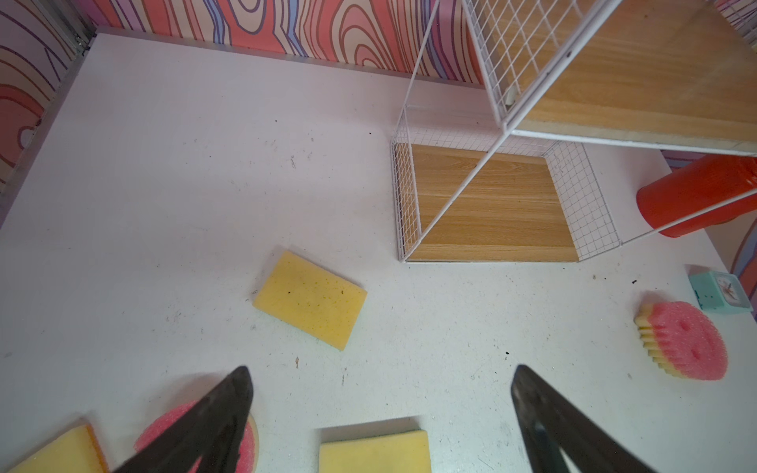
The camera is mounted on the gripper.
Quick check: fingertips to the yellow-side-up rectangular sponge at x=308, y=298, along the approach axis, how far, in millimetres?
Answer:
182 mm
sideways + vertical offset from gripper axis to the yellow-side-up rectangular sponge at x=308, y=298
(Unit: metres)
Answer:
Left by 0.083 m, then down by 0.117 m
